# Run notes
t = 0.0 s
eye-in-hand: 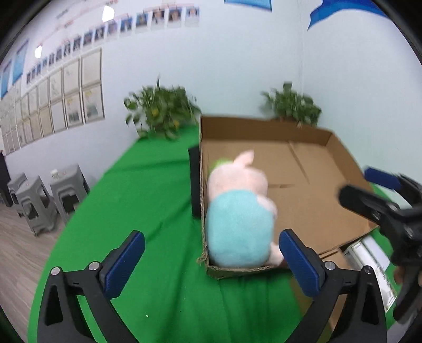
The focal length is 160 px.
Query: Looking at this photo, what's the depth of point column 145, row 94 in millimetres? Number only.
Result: 854
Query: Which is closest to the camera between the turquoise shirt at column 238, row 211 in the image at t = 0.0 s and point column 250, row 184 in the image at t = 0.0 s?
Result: turquoise shirt at column 238, row 211 in the image at t = 0.0 s
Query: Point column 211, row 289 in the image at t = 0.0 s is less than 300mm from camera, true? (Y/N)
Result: Y
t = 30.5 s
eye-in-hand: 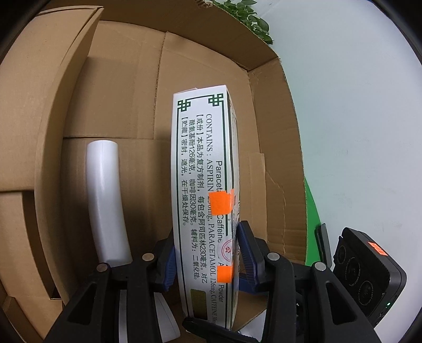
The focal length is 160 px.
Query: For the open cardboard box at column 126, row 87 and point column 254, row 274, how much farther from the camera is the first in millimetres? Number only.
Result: 50
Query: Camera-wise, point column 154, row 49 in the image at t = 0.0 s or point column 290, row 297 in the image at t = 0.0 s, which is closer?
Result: point column 290, row 297 in the image at t = 0.0 s
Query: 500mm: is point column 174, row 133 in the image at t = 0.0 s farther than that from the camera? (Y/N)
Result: Y
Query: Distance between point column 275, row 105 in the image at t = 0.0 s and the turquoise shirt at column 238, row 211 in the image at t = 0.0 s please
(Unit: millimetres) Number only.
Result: 1117
